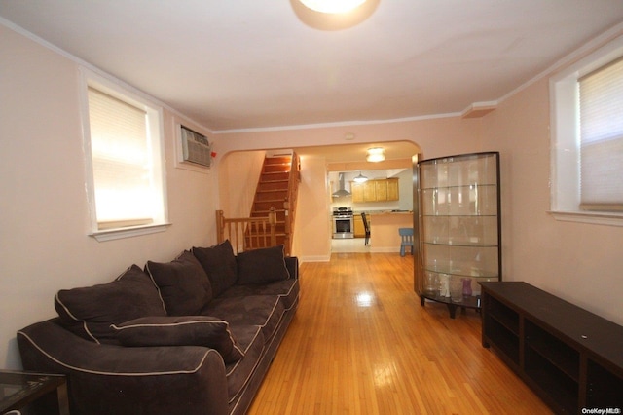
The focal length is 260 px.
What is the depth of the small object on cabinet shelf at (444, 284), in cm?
318.1
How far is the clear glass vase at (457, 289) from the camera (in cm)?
312.1
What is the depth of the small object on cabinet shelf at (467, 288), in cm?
303.1
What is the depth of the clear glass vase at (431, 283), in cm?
334.8
